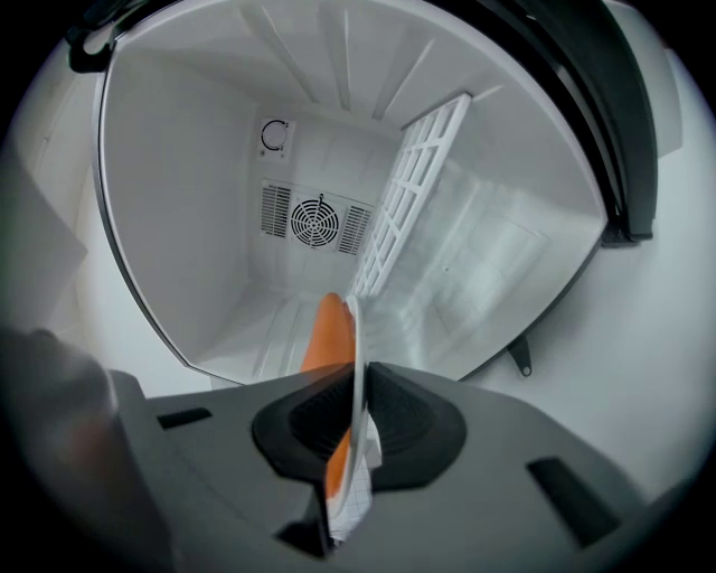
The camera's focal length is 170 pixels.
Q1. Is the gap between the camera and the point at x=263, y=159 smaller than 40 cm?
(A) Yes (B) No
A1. A

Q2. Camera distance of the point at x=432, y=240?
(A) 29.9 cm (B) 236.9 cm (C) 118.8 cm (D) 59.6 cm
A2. A

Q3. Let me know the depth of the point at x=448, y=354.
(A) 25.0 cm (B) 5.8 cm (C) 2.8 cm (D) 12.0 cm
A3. A

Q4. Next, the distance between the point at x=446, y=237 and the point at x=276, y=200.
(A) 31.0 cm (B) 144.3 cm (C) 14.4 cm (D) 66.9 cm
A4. A

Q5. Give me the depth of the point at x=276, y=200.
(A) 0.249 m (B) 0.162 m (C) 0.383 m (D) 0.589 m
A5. A

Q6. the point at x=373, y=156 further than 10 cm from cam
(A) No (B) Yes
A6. B

